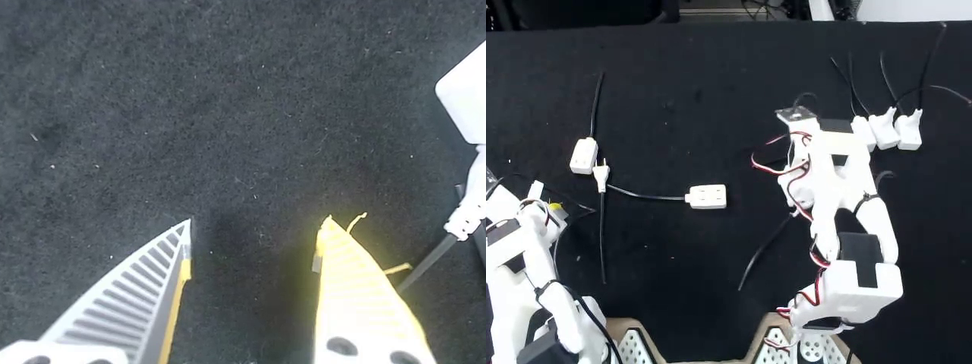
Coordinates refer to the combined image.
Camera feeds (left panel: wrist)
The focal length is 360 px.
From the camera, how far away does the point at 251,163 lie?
140 millimetres

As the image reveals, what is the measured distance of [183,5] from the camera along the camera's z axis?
131mm

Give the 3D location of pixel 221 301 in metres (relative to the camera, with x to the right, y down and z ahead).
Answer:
(-0.009, 0.047, 0.144)

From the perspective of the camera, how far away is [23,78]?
127 millimetres

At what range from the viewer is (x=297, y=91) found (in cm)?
13.9

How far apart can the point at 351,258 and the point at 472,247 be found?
79 millimetres

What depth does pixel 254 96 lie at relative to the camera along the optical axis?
137mm

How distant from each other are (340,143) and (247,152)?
37mm

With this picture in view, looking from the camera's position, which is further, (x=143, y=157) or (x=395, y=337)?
(x=143, y=157)

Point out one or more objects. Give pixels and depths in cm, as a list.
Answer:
- white socket block (473,93): 13.3 cm

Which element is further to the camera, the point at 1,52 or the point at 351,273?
the point at 1,52

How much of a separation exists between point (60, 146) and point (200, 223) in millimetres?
58

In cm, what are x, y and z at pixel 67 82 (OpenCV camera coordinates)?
(-6.3, -3.6, 12.9)

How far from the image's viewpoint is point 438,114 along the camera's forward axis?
0.147m

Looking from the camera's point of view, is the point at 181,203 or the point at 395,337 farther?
the point at 181,203

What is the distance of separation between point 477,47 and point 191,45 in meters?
0.111

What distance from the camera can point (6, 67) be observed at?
0.126 meters

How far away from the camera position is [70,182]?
133 millimetres
